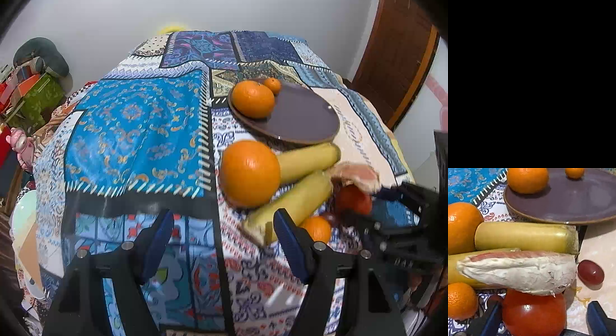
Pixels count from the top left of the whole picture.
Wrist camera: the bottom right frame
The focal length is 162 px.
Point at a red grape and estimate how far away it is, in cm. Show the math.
Location: (590, 272)
Opposite edges: (585, 283), (595, 263)
Size in the image = sqrt((595 - 585)^2 + (283 - 263)^2) = 22 px
Actual size: about 2.0 cm
Depth = focal length * actual size / size in the image = 162 * 2.0 / 22 = 14.7 cm
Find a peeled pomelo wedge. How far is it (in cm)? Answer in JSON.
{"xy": [519, 273], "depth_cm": 8.4}
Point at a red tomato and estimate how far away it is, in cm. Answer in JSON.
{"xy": [534, 318], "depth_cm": 9.9}
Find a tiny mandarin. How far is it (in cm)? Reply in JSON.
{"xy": [574, 170], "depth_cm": 24.2}
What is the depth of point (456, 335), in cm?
7.1
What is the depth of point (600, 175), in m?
0.247
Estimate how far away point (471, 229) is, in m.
0.159
